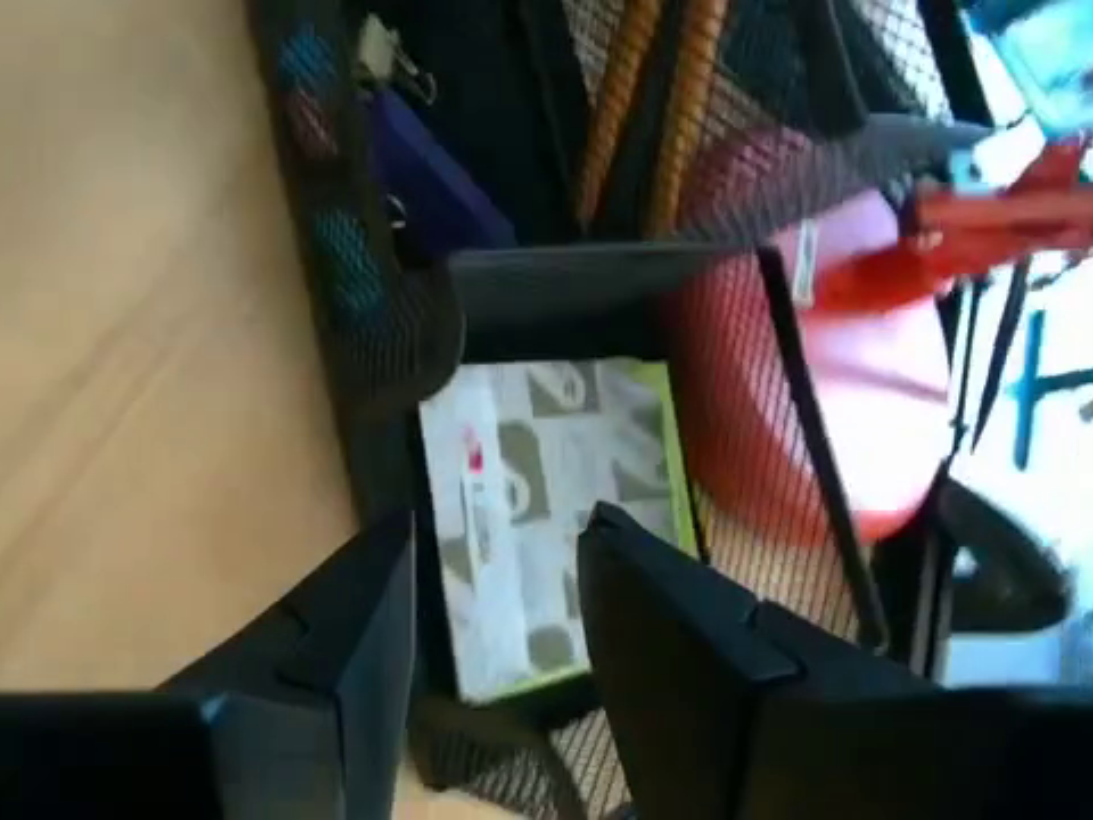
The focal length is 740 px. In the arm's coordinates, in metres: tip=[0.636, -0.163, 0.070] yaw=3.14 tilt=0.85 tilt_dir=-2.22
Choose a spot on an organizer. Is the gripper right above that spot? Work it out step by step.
Organizer: at (538, 304)
Going straight down, the gripper lands at: (318, 566)
Offset right in the picture ≈ 0.038 m
Offset up in the picture ≈ 0.059 m
Picture right, in the arm's axes = (cos(yaw), sin(yaw)) = (cos(3.14), sin(3.14)) = (-1.000, 0.002)
Picture up, in the arm's axes = (-sin(yaw), cos(yaw)) = (-0.002, -1.000)
Move = offset right × picture right + offset up × picture up = 0.038 × (-1.000, 0.002) + 0.059 × (-0.002, -1.000) = (-0.038, -0.059) m
Goal = tip + move = (0.636, -0.163) + (-0.038, -0.059) = (0.598, -0.222) m
Distance to move = √((-0.038)² + (-0.059)²) = 0.070 m
Lined up (within 0.02 m)? 0.070 ≥ 0.02, so no
